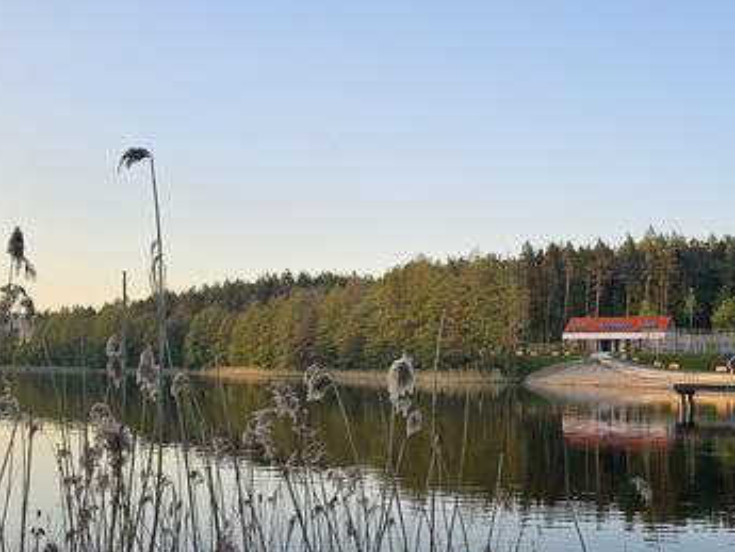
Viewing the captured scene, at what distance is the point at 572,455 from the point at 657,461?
2567 millimetres

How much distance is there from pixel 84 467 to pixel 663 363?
68250 mm

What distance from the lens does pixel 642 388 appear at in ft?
207

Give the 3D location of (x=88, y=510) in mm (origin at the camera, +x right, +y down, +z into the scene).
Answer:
(-1339, 1134, 5665)

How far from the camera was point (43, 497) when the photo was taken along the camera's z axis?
1921 cm

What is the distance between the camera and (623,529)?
18.1 metres

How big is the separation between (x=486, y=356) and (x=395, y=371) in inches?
2845

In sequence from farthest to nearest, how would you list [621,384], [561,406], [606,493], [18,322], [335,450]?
[621,384] > [561,406] > [335,450] > [606,493] > [18,322]

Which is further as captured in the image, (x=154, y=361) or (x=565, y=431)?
(x=565, y=431)

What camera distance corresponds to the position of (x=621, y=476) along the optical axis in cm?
2535

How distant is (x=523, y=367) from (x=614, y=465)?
4967 centimetres

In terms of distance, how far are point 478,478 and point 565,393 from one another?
133ft

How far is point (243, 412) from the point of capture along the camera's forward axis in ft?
130

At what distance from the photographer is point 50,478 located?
22361 mm

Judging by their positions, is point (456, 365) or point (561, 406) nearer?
point (561, 406)

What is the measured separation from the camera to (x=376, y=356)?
79.5m

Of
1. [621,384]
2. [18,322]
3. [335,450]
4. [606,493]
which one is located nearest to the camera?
[18,322]

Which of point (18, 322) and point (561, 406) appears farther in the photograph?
point (561, 406)

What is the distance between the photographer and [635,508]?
20.3m

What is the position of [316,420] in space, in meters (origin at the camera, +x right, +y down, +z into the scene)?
(-1.81, 5.21, 41.32)

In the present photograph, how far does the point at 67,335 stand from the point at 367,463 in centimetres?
3606

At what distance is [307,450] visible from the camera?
5837mm

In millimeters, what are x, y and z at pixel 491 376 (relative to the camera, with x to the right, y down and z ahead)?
(8271, 6710, 75839)
